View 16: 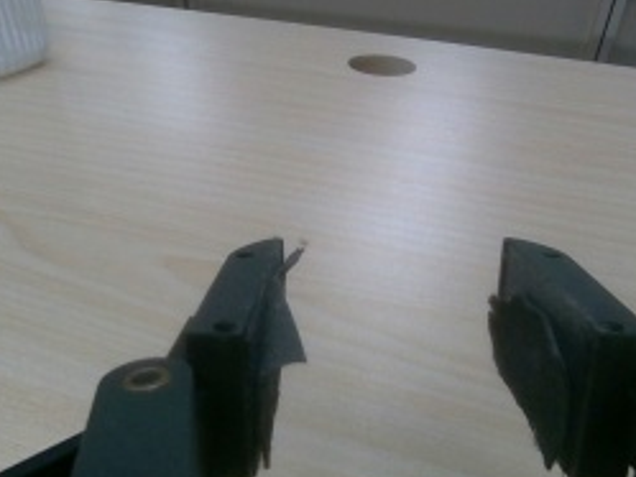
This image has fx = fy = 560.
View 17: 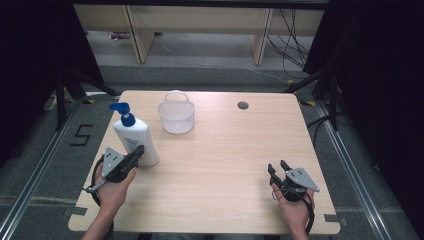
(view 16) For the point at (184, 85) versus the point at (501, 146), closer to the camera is the point at (501, 146).
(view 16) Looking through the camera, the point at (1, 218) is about 26.7 centimeters away.
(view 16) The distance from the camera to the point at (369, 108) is 40.5 centimeters.
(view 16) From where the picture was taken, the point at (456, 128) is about 38.4 centimeters away.
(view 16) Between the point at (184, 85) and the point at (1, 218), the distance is 19.8 centimeters.
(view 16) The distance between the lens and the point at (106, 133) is 35.3 centimeters.
